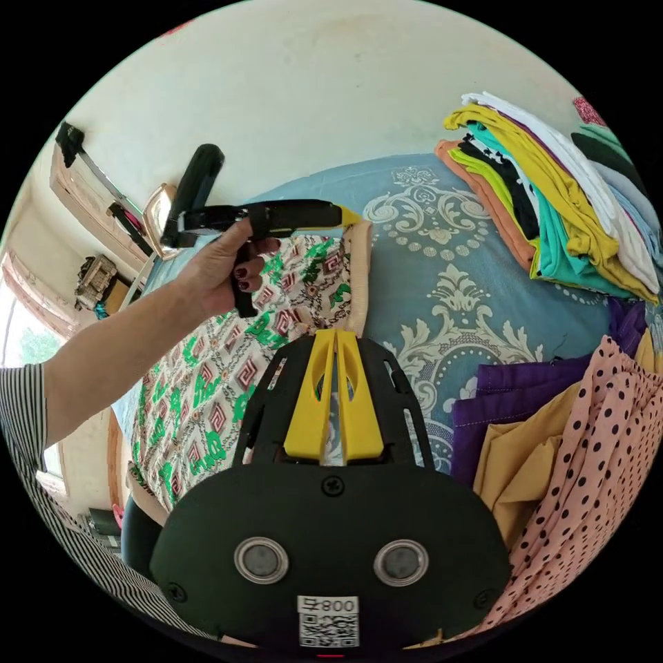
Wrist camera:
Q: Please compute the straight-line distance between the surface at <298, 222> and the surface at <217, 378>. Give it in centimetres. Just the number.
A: 21.8
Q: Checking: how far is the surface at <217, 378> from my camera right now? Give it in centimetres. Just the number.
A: 23.4
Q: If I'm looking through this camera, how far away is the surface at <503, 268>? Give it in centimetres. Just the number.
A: 15.5
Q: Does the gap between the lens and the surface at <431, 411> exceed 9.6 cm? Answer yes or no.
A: yes
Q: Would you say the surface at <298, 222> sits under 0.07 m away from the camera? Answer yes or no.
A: no
